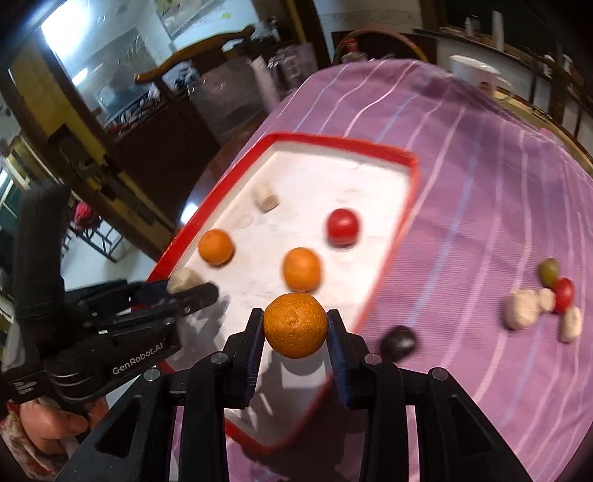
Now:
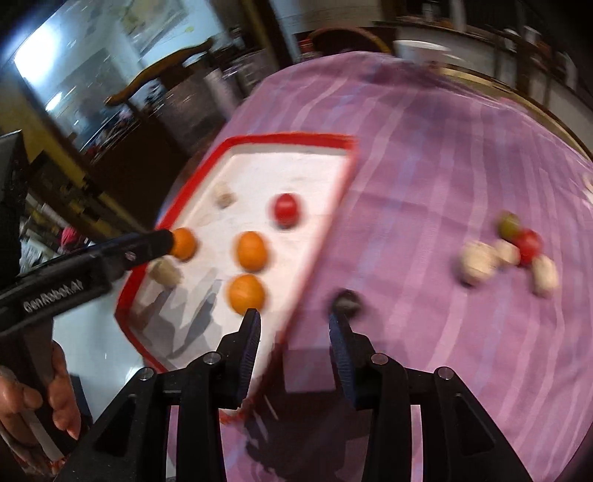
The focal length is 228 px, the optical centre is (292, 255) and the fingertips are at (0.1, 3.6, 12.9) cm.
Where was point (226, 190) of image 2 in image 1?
[268, 191]
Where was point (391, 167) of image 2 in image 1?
[448, 193]
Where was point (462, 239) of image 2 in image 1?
[510, 281]
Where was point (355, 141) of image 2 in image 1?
[416, 158]
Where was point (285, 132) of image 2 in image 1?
[338, 137]
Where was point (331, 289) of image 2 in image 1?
[388, 323]
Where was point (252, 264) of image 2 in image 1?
[304, 285]
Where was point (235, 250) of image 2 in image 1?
[282, 264]
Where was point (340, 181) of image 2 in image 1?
[401, 201]
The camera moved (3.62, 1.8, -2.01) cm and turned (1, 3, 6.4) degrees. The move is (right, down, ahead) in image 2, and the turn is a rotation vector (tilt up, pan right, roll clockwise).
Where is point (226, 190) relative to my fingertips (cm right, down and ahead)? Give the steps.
Same point in image 1: (268, 191)
Lens distortion: too large to triangulate
Depth ≈ 25.8 cm
Right of the camera ≈ -8.0 cm
Down from the camera ≈ -7.9 cm
From the fingertips = (right, down, depth) - fingertips = (-8.0, -7.9, 25.8) - (0.1, 3.6, 12.9) = (-8.1, -11.5, 12.9) cm
Would closing now pinch that exact spot? no
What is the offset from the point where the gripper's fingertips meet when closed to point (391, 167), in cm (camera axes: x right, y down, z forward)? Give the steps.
Same point in image 1: (448, 193)
Lens distortion: too large to triangulate
Depth ≈ 22.1 cm
Right of the camera ≈ 10.9 cm
Down from the camera ≈ -9.7 cm
From the fingertips = (right, down, depth) - fingertips = (10.9, -9.7, 22.1) - (0.1, 3.6, 12.9) = (10.8, -13.3, 9.2) cm
Would closing now pinch that exact spot? no
